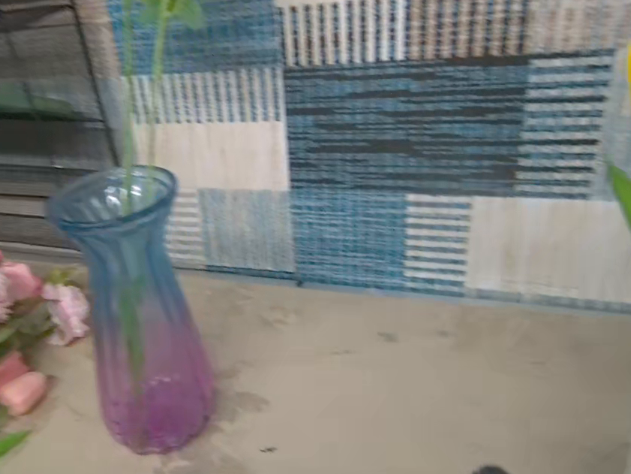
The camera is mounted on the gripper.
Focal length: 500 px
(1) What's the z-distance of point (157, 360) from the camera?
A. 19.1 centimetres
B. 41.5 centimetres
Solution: B
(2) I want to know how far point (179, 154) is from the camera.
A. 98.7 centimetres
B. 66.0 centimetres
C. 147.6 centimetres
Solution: B
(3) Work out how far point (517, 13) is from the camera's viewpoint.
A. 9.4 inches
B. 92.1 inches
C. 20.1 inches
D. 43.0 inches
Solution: C
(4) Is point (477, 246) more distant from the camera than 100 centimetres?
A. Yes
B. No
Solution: B
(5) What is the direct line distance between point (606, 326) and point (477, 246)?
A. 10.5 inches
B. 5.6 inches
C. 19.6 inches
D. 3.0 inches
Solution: B
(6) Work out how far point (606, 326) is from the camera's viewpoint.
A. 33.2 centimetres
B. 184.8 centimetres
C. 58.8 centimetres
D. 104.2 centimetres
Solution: C
